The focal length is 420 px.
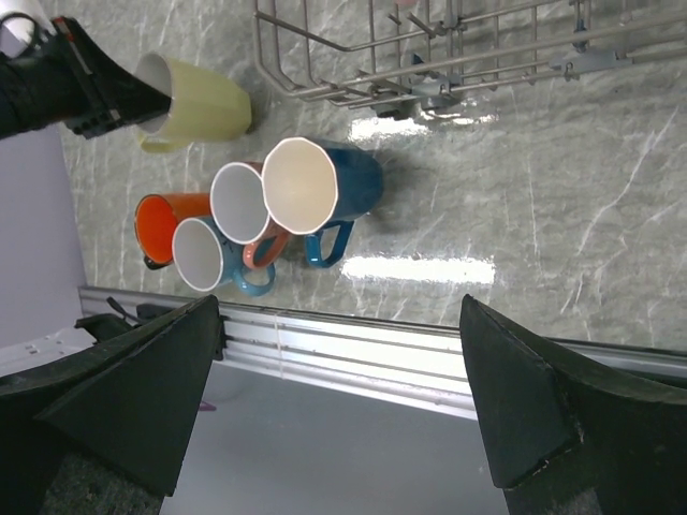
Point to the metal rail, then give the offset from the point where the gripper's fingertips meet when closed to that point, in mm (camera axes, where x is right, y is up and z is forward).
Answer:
(354, 349), offset (9, -94, 356)

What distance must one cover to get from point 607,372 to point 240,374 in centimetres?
59.9

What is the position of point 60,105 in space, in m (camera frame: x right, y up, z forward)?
(-0.265, 0.136, 0.379)

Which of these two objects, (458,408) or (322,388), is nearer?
(458,408)

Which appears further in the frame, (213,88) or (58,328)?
(58,328)

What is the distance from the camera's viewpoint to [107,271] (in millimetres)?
759

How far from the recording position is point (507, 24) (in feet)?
1.189

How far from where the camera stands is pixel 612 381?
0.076 metres

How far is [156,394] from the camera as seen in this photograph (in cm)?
10.4

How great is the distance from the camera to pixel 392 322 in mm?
476

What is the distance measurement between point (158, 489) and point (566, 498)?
9.4 centimetres

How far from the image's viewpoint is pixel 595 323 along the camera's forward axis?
1.214ft

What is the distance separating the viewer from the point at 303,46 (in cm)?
46.7

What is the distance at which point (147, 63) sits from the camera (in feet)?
1.423

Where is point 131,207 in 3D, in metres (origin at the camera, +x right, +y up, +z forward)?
(-0.361, 0.078, 0.686)

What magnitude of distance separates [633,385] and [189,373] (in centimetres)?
11.1

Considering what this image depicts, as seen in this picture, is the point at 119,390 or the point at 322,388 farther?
the point at 322,388

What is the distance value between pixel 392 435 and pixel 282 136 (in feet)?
1.244
